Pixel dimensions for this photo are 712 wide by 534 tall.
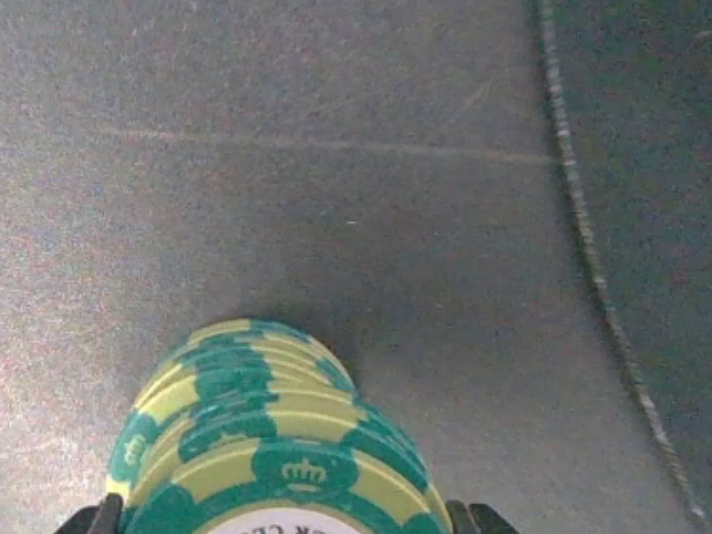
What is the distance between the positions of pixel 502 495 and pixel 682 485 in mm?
32

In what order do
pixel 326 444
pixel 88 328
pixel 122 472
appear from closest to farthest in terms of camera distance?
pixel 326 444 < pixel 122 472 < pixel 88 328

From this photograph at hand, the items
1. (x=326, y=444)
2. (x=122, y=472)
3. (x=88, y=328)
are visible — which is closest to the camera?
(x=326, y=444)

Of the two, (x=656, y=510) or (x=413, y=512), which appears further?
(x=656, y=510)

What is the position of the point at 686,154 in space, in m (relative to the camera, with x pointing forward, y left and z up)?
(0.129, -0.054, 0.018)

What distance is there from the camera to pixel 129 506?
0.257 feet

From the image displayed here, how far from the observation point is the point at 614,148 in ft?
0.418

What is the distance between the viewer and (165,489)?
76 millimetres

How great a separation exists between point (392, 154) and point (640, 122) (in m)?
0.040

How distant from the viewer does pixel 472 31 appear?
12.4cm

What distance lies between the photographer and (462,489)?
0.447ft

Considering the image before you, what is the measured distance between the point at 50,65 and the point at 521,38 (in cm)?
7.7

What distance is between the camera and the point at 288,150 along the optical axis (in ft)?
0.403

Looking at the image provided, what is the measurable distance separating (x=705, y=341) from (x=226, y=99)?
0.300 ft

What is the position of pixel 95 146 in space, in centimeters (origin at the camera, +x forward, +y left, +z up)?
(11.9, 4.3, 2.0)

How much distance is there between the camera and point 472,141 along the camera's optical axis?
12.6cm

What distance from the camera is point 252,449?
76 millimetres

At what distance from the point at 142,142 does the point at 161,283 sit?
0.078 feet

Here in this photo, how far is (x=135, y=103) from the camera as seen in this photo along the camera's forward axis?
0.119 meters

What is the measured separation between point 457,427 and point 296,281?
39 millimetres

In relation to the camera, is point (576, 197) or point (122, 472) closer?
point (122, 472)

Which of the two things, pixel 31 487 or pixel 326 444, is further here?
pixel 31 487

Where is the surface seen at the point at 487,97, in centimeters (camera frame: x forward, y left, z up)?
(12.6, -2.1, 2.8)
